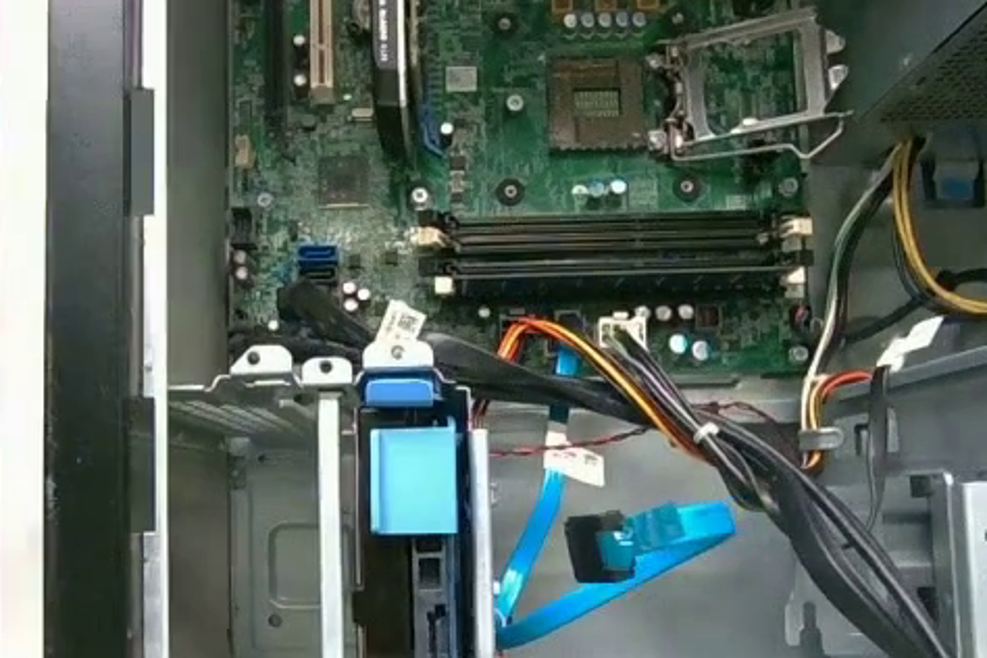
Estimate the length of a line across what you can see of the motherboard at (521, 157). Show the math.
Physical size ≈ 23.9 cm
Edge pixels: (232, 157), (796, 157)
Size in the image = 796 − 232 = 564 px
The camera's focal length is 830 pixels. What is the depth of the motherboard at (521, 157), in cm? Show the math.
Distance from the camera = focal length × physical size ÷ size in the image = 830 × 23.9 ÷ 564 = 35.2 cm
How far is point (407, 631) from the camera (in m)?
0.21
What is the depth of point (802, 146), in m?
0.34
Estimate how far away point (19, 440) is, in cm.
36.9
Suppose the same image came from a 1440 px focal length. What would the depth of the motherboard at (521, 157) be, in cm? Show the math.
Distance from the camera = focal length × physical size ÷ size in the image = 1440 × 23.9 ÷ 564 = 61.0 cm
